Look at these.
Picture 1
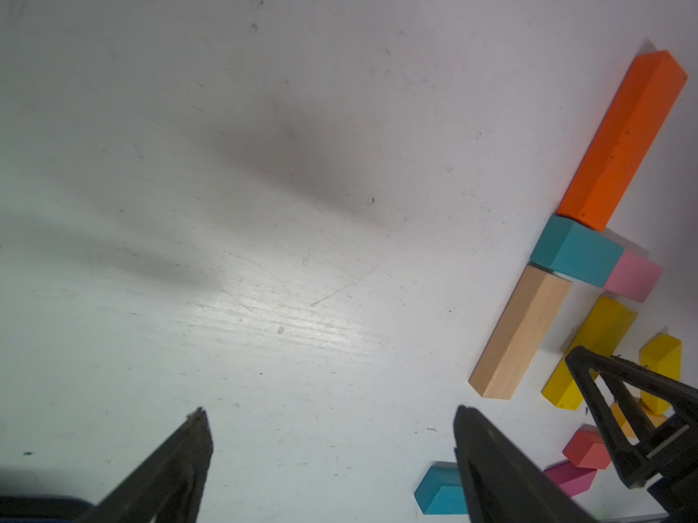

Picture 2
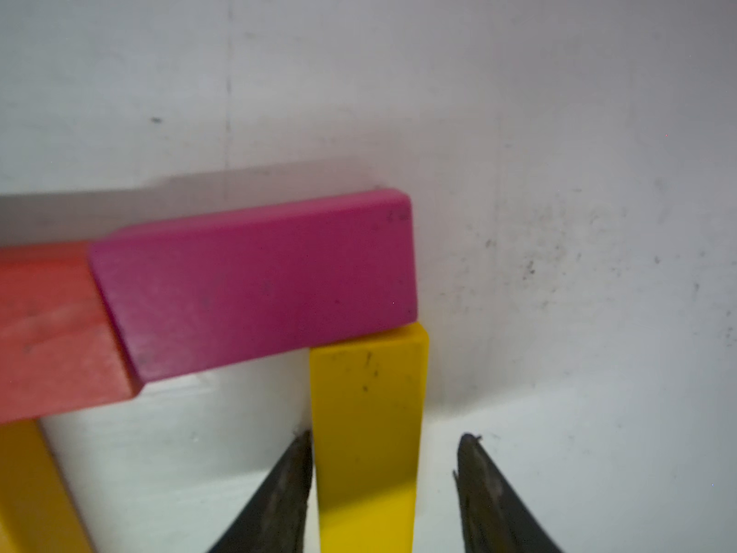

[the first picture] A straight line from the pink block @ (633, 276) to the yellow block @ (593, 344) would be 2 inches long.
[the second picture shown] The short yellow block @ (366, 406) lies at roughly 3 inches from the camera.
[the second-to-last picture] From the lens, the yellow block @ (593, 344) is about 9 inches away.
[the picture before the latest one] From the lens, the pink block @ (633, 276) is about 9 inches away.
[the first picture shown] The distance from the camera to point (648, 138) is 7 inches.
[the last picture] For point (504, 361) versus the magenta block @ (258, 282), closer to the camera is the magenta block @ (258, 282).
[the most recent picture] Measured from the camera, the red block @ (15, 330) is 2 inches away.
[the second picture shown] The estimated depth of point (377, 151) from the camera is 3 inches.
